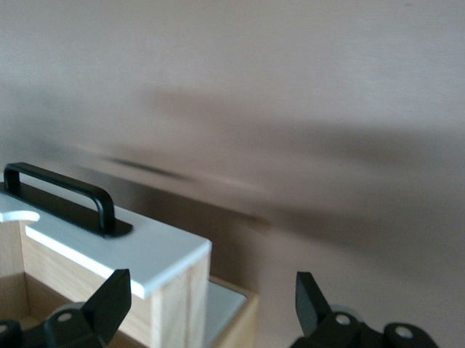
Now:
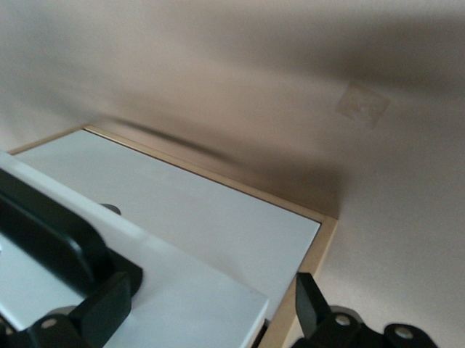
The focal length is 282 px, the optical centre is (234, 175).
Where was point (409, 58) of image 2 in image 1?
[275, 202]
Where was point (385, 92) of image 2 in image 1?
[268, 218]
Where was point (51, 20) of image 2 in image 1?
[82, 162]
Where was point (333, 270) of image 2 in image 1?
[263, 334]
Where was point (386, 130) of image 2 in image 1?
[273, 238]
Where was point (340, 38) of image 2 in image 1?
[244, 191]
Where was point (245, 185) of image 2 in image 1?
hidden
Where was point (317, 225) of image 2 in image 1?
[244, 297]
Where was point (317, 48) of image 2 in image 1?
[234, 194]
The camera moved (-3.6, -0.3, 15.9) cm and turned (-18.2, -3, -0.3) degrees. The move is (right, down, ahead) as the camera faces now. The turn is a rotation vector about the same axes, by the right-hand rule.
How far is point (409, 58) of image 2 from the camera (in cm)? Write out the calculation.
Same point in image 1: (275, 202)
Lens distortion: small
Without the rotation = (275, 202) rotated by (18.2, 3, 0.3) degrees = (291, 111)
Shift in x = 291 − 409 = -118 px
Pixels from centre = 291 − 234 = 57 px
Depth = (focal length × move right − pixels from centre × move ahead) ÷ shift = (282 × (-3.6) − 57 × 15.9) ÷ (-118) = (-1015.2 − 906.3) ÷ (-118) = -1921.5 ÷ (-118) = 16.3 cm
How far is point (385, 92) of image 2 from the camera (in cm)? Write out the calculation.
Same point in image 1: (268, 218)
Lens distortion: small
Without the rotation = (268, 218) rotated by (18.2, 3, 0.3) degrees = (283, 128)
Shift in x = 283 − 385 = -102 px
Pixels from centre = 283 − 234 = 49 px
Depth = (focal length × move right − pixels from centre × move ahead) ÷ shift = (282 × (-3.6) − 49 × 15.9) ÷ (-102) = (-1015.2 − 779.1) ÷ (-102) = -1794.3 ÷ (-102) = 17.6 cm
